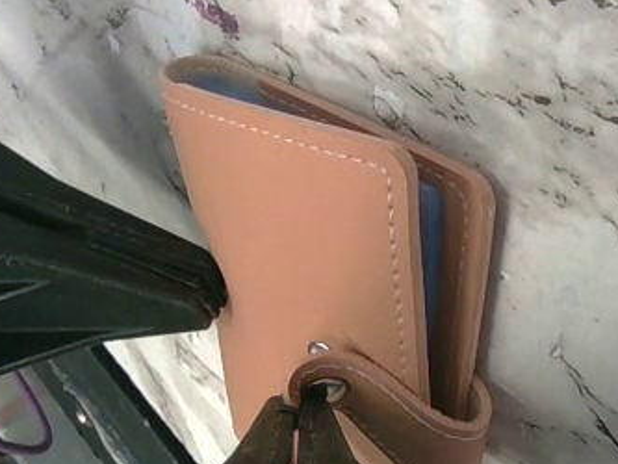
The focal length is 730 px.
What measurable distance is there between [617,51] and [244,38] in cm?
8.0

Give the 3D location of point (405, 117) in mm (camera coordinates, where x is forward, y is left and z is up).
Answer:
(123, -16, 19)

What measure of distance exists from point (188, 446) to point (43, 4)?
17.8cm

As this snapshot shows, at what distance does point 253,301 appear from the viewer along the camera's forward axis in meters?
0.16

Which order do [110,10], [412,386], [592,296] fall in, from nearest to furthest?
[592,296]
[412,386]
[110,10]

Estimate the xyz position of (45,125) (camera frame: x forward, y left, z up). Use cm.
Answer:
(26.8, 9.4, 3.7)

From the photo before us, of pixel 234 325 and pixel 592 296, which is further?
pixel 234 325

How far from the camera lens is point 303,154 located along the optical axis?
123 mm

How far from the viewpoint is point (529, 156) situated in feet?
0.35

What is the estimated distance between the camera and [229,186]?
5.64 inches

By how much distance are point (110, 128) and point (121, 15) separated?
0.04 metres

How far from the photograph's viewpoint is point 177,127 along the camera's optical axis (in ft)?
0.49

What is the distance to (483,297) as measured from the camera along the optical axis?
4.77 inches

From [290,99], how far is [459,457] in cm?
7.4

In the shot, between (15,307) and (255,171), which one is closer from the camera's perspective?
(255,171)

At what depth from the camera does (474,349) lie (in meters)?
0.13

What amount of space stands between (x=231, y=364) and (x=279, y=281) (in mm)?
48

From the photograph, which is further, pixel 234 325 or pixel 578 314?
pixel 234 325

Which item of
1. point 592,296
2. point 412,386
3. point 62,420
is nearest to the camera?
point 592,296

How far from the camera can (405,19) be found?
115 mm

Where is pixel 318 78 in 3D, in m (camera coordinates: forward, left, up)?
(0.137, -0.002, 0.028)

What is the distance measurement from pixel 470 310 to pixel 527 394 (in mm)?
20

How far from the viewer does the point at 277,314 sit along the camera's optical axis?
0.15 metres
